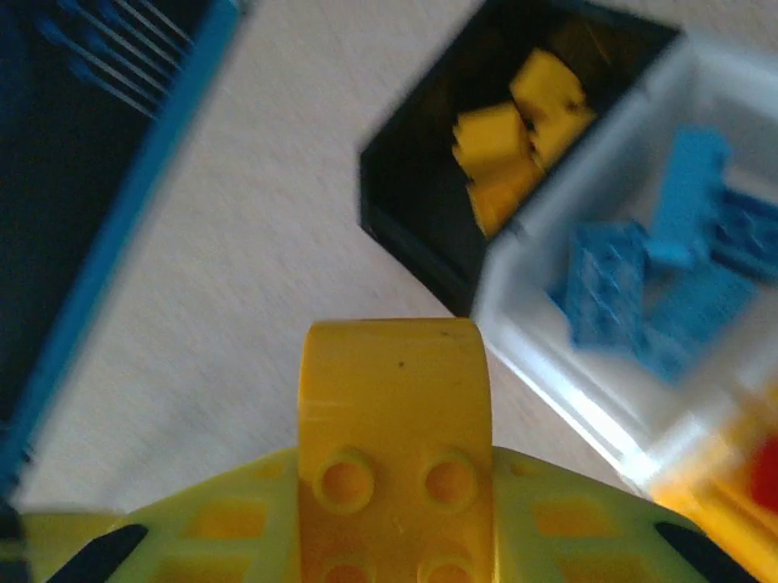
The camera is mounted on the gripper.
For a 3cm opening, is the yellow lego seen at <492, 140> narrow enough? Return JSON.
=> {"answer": false}
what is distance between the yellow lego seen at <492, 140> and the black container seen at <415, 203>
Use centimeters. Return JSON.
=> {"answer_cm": 7.6}
